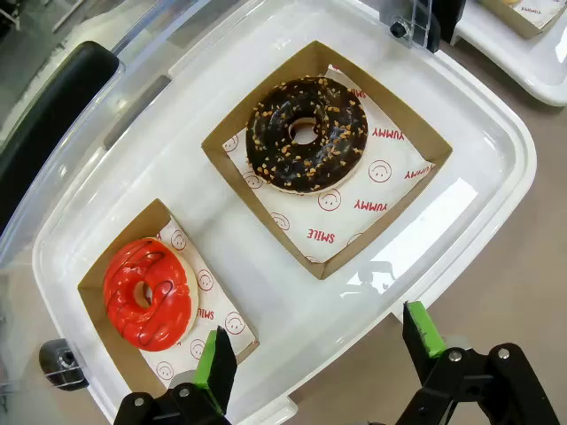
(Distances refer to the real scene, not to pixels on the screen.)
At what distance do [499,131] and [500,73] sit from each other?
76 mm

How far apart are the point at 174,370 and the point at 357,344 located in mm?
161

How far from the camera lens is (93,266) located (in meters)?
0.25

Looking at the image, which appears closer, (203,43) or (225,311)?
(225,311)

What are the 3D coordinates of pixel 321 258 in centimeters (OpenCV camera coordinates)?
(2.9, 3.1, 24.0)

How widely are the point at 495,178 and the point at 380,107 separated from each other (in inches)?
4.33

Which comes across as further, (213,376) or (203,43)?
(203,43)

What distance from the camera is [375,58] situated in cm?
25.2

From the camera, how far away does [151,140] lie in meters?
0.29

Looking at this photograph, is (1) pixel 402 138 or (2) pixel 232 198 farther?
(2) pixel 232 198

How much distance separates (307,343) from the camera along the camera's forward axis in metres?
0.23

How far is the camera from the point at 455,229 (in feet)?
0.72

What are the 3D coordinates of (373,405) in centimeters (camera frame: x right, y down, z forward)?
(7.3, 15.2, 22.0)

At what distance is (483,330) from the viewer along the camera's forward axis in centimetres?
20.9

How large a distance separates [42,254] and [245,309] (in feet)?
0.86

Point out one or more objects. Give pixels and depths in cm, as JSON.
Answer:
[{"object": "red donut", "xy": [149, 293], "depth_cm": 24.9}, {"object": "chocolate nut donut", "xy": [306, 133], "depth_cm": 23.8}]

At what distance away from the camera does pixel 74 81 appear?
0.07m

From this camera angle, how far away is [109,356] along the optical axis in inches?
9.50
